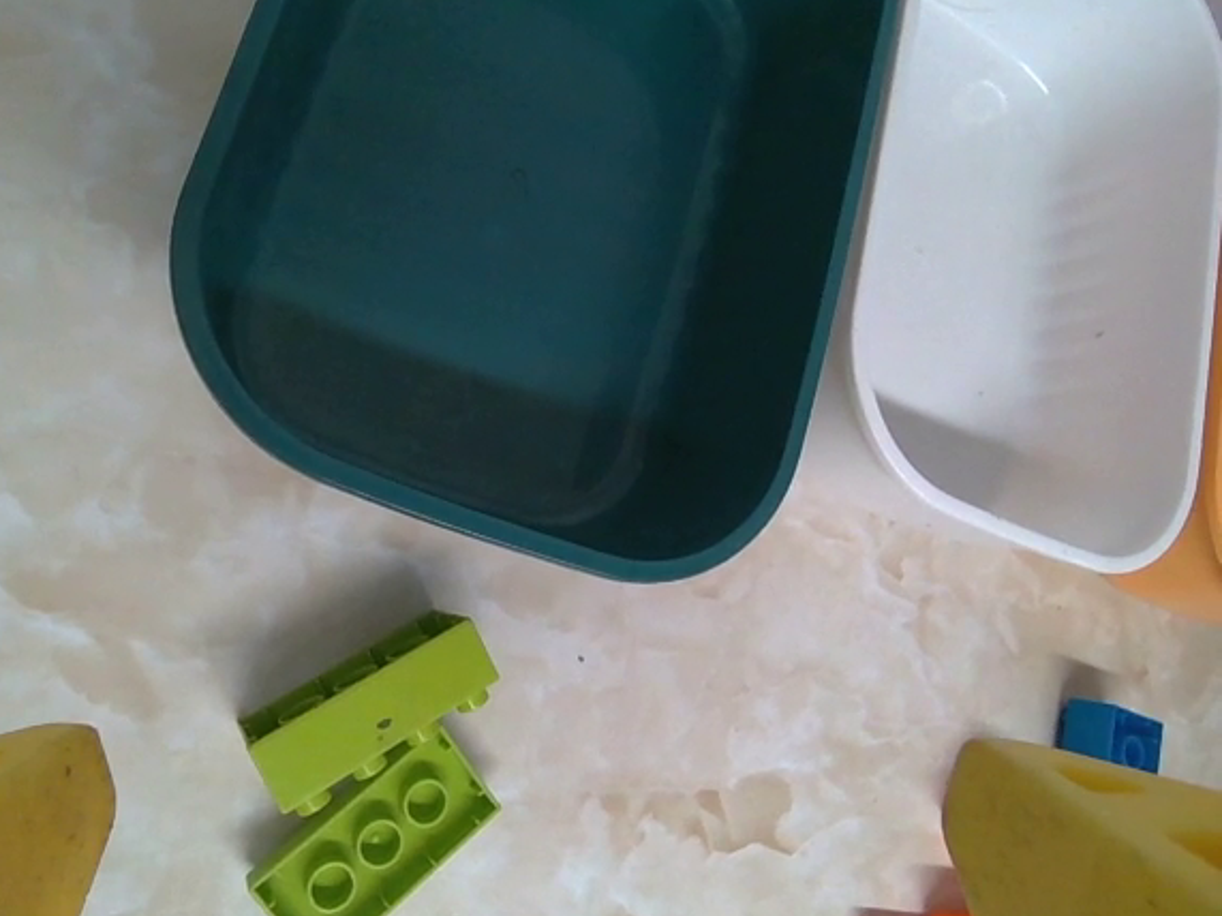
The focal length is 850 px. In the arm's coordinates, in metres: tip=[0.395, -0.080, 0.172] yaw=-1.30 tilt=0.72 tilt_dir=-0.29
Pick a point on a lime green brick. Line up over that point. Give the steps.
Lime green brick: pixel (326, 733)
Going straight down, the gripper lands at: (290, 658)
Offset right in the image ~ 0.004 m
Offset up in the image ~ -0.016 m
Image right, in the arm's axes = (cos(yaw), sin(yaw)) = (cos(-1.30), sin(-1.30)) = (0.267, -0.964)
Image up, in the arm's axes = (-sin(yaw), cos(yaw)) = (0.964, 0.267)
Move = offset right * image right + offset up * image up = 0.004 * (0.267, -0.964) + (-0.016) * (0.964, 0.267) = (-0.014, -0.008) m
Target = tip + move = (0.395, -0.080) + (-0.014, -0.008) = (0.381, -0.088) m
Length of the move = sqrt((-0.014)**2 + (-0.008)**2) = 0.016 m
Already lined up (within 0.02 m)? 0.016 < 0.02, so yes
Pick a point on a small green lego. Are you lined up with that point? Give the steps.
Small green lego: pixel (362, 855)
Going straight down, the gripper lands at: (290, 658)
Offset right in the image ~ 0.020 m
Offset up in the image ~ -0.052 m
Image right, in the arm's axes = (cos(yaw), sin(yaw)) = (cos(-1.30), sin(-1.30)) = (0.267, -0.964)
Image up, in the arm's axes = (-sin(yaw), cos(yaw)) = (0.964, 0.267)
Move = offset right * image right + offset up * image up = 0.020 * (0.267, -0.964) + (-0.052) * (0.964, 0.267) = (-0.045, -0.033) m
Target = tip + move = (0.395, -0.080) + (-0.045, -0.033) = (0.350, -0.113) m
Length of the move = sqrt((-0.045)**2 + (-0.033)**2) = 0.056 m
Lined up (within 0.02 m)? 0.056 >= 0.02, so no
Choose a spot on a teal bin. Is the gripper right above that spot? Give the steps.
Teal bin: pixel (516, 215)
Going straight down, the gripper lands at: (290, 658)
Offset right in the image ~ 0.063 m
Offset up in the image ~ 0.139 m
Image right, in the arm's axes = (cos(yaw), sin(yaw)) = (cos(-1.30), sin(-1.30)) = (0.267, -0.964)
Image up, in the arm's axes = (-sin(yaw), cos(yaw)) = (0.964, 0.267)
Move = offset right * image right + offset up * image up = 0.063 * (0.267, -0.964) + 0.139 * (0.964, 0.267) = (0.151, -0.024) m
Target = tip + move = (0.395, -0.080) + (0.151, -0.024) = (0.546, -0.104) m
Length of the move = sqrt(0.151**2 + (-0.024)**2) = 0.153 m
Lined up (within 0.02 m)? 0.153 >= 0.02, so no
